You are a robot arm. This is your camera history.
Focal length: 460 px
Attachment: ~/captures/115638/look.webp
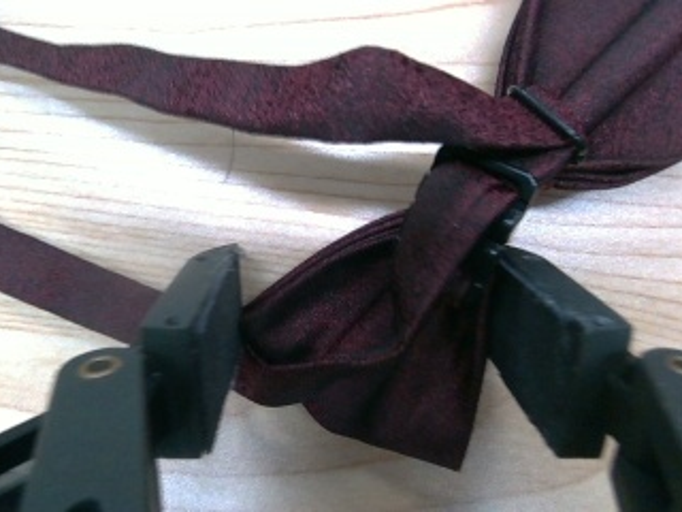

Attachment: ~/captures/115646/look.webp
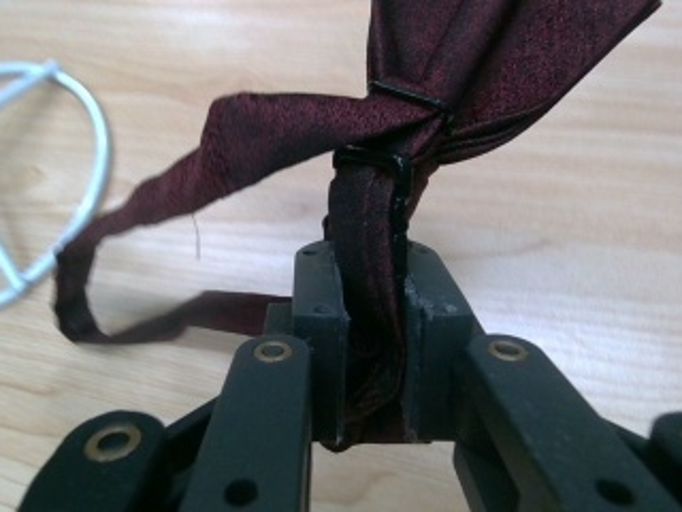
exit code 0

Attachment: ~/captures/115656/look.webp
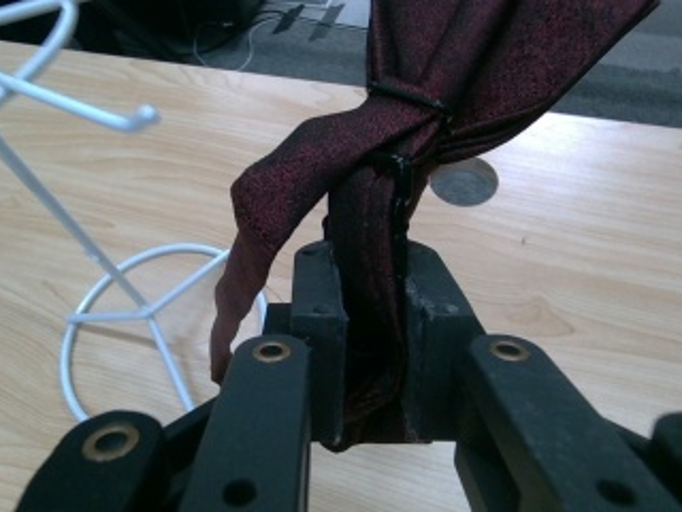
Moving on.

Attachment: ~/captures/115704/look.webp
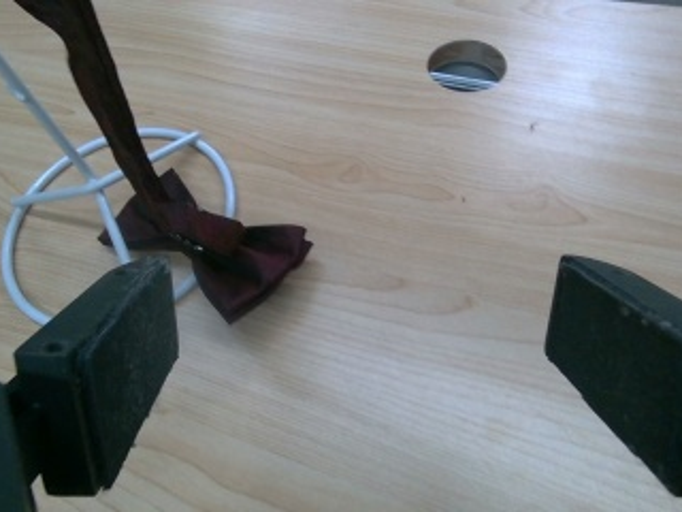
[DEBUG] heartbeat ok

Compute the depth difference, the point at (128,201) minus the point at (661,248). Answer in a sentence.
The distance from the camera to the point at (128,201) exceeds that to the point at (661,248) by 3.5 cm.
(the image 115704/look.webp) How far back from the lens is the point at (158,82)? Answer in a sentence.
The distance from the camera to the point at (158,82) is 32.0 cm.
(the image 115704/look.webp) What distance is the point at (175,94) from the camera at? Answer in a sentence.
The image puts the point at (175,94) at a depth of 31.1 cm.
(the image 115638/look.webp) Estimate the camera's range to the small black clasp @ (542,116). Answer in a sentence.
From where the picture was taken, the small black clasp @ (542,116) is about 8.0 cm away.
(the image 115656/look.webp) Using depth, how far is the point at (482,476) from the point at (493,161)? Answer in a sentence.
The estimated distance from the point at (493,161) to the point at (482,476) is 31.1 cm.
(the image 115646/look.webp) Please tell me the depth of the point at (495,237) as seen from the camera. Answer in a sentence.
The point at (495,237) sits 18.7 cm from the camera.
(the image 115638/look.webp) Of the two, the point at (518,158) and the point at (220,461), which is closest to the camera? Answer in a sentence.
Of the point at (220,461) and the point at (518,158), the one nearer the lens is the point at (518,158).
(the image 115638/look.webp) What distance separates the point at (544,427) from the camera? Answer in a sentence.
The point at (544,427) is at a depth of 7.4 cm.
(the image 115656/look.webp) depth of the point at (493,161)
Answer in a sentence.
The image puts the point at (493,161) at a depth of 34.8 cm.
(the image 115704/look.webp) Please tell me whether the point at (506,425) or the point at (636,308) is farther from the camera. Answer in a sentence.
Between the point at (506,425) and the point at (636,308), the object deeper in the scene is the point at (506,425).
